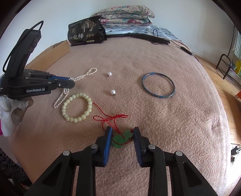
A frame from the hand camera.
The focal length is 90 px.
Q: I want to know how far point (128, 52) is from the green pendant at (120, 138). (in centimetres) Reply in plain English.
A: Taking depth into account, point (128, 52) and the green pendant at (120, 138) are 26.0 centimeters apart.
Q: depth from camera for point (179, 69)
(in centimetres) Reply in plain English.
A: In camera coordinates, point (179, 69) has a depth of 20.7 centimeters.
Q: am i right that point (75, 35) is further from camera than the green pendant at (120, 138)
Answer yes or no.
A: Yes.
